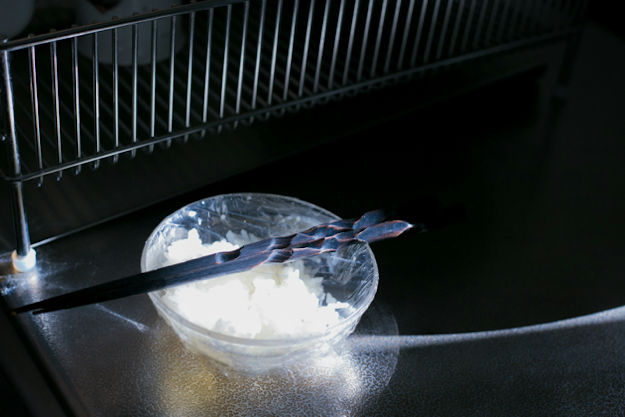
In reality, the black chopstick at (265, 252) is 1.0 cm wide.
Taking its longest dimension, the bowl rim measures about 11.2 cm.
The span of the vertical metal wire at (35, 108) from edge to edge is 0.3 cm.
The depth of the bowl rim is 47.1 cm.
